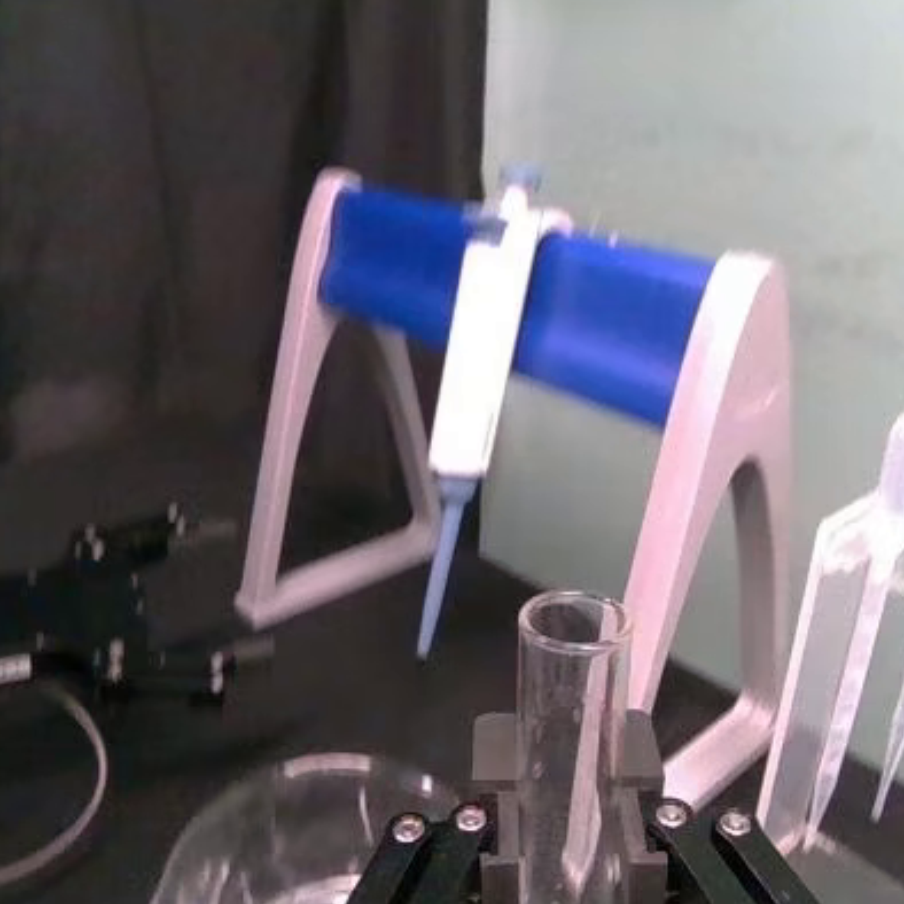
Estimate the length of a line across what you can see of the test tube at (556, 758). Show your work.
Real size ≈ 1.5 cm
Endpoints: (519, 758), (618, 760)
Size in the image = √((618 - 519)² + (760 - 758)²) = 99 px
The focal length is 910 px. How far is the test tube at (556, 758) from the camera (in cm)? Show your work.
Distance = focal length · real size / size in the image = 910 · 1.5 / 99 = 13.8 cm
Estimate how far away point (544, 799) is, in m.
0.141
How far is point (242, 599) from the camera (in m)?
0.594
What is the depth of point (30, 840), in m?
0.423
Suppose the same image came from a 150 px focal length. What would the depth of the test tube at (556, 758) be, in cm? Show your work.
Distance = focal length · real size / size in the image = 150 · 1.5 / 99 = 2.3 cm
